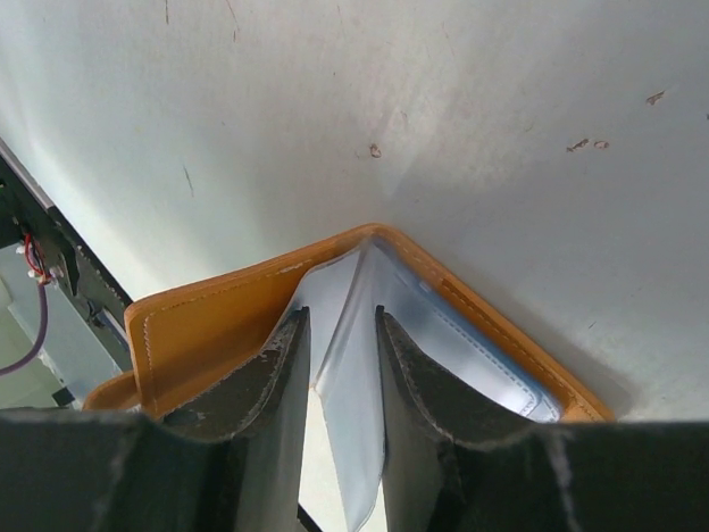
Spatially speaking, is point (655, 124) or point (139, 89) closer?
point (655, 124)

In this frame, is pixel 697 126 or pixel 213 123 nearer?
pixel 697 126

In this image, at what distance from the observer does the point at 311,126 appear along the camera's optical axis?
155 mm

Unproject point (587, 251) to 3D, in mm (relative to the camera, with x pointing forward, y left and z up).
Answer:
(113, -53, 3)

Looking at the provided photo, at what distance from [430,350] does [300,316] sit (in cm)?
4.4

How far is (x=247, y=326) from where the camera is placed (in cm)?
14.3

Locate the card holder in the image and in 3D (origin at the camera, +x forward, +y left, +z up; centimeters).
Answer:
(202, 331), at (13.5, 4.2, -1.8)

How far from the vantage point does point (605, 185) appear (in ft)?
0.340

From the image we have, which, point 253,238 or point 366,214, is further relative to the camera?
point 253,238

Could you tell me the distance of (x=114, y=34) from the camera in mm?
212

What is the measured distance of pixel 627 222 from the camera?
104 millimetres

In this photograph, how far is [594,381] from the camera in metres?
0.126

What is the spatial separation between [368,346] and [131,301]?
276mm

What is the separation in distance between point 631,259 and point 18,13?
33.8 centimetres

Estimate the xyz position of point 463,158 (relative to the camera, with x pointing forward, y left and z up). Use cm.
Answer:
(12.4, -2.7, 2.7)

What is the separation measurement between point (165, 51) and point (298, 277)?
0.386 feet

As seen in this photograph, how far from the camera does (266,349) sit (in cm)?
10.9

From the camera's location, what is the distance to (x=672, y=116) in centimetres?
9.0
